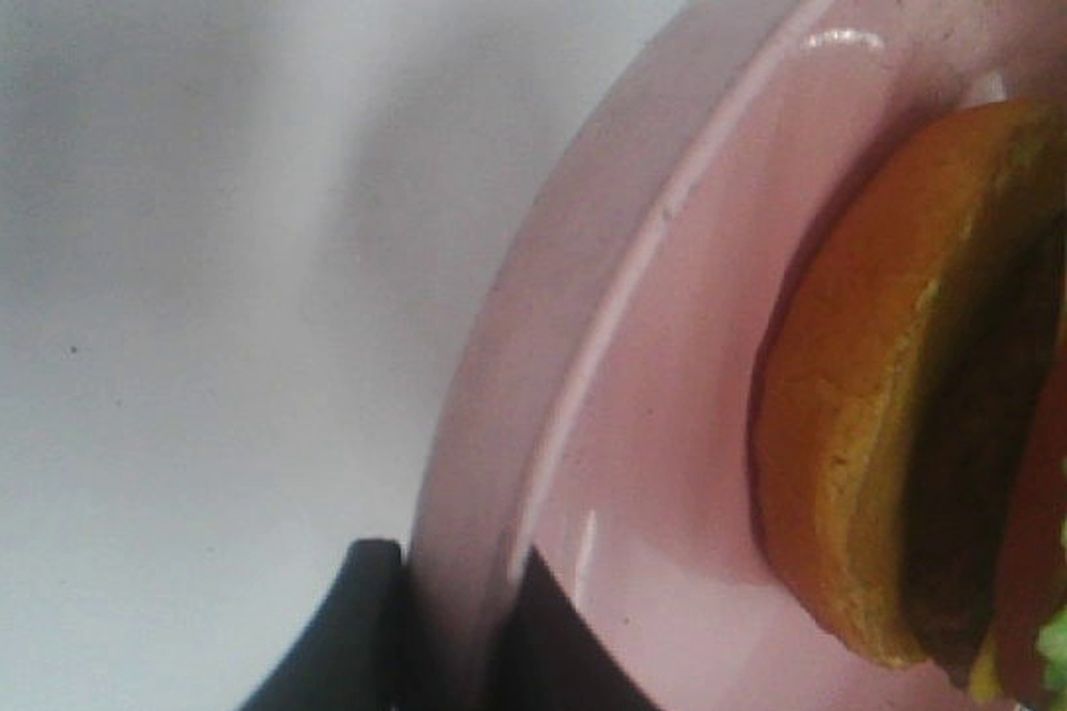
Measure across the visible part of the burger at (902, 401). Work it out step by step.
Real span ~ 8.8 cm
Edge pixels: (857, 652), (955, 113)
Span in the image = sqrt((955 - 857)**2 + (652 - 113)**2) = 548 px
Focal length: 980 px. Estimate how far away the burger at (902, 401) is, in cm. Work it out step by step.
Depth = focal length * real span / span in the image = 980 * 8.8 / 548 = 15.7 cm
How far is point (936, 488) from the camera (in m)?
0.154
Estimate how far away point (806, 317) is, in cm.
15.7
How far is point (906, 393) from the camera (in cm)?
14.8
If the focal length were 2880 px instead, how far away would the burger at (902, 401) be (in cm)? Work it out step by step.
Depth = focal length * real span / span in the image = 2880 * 8.8 / 548 = 46.2 cm
